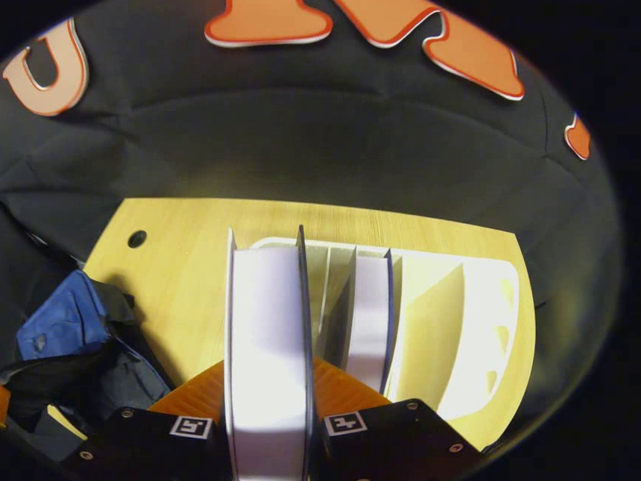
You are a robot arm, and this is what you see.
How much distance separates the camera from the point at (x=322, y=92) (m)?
0.233
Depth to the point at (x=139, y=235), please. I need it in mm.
452
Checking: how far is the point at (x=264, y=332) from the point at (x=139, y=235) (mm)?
533
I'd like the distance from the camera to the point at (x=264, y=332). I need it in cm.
10.8
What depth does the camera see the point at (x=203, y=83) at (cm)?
20.6
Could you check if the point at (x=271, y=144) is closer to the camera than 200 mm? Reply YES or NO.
NO
